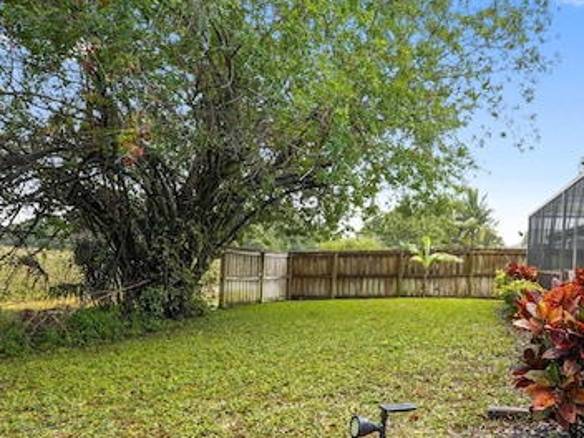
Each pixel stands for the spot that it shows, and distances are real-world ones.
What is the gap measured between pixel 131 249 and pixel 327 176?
3.61 metres

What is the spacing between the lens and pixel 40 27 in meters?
5.33

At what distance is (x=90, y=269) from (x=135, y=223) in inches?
37.4

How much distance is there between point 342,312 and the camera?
1025 cm

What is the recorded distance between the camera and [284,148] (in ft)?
23.7

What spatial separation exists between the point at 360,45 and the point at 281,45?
1252 mm

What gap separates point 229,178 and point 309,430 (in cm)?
596

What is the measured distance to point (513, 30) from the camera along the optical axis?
9405 mm

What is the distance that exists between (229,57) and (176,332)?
4137 millimetres

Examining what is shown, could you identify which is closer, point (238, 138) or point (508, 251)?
point (238, 138)

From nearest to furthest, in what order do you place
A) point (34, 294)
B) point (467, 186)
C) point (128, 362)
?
point (128, 362) → point (34, 294) → point (467, 186)

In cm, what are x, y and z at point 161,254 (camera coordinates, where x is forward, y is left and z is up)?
(871, 205, -61)

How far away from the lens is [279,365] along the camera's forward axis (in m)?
5.34

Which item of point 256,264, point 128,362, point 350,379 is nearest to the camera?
point 350,379

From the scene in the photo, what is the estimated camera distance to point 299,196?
9971mm

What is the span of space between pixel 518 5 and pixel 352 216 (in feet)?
17.5

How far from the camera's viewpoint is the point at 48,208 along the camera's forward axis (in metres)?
7.64

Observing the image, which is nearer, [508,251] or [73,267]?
[73,267]

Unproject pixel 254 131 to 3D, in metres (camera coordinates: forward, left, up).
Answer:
(6.87, 0.44, 1.13)

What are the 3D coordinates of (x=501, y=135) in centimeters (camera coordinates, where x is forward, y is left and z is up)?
(1011, -448, 179)

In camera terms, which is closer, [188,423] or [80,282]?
[188,423]

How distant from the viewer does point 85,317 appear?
7563mm

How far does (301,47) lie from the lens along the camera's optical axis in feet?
19.6
